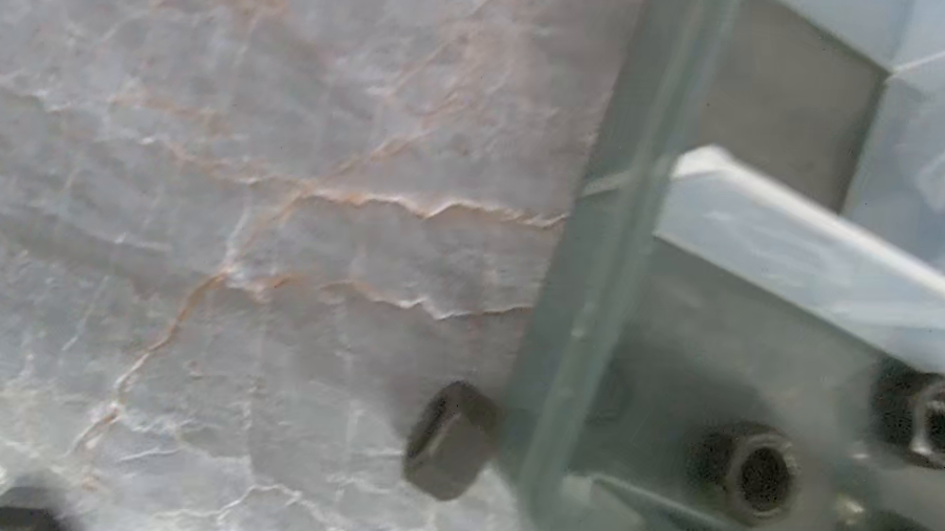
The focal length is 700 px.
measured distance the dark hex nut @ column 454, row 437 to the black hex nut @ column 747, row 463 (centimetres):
7.8
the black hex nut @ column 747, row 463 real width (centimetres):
2.2
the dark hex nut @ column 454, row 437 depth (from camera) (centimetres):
14.3
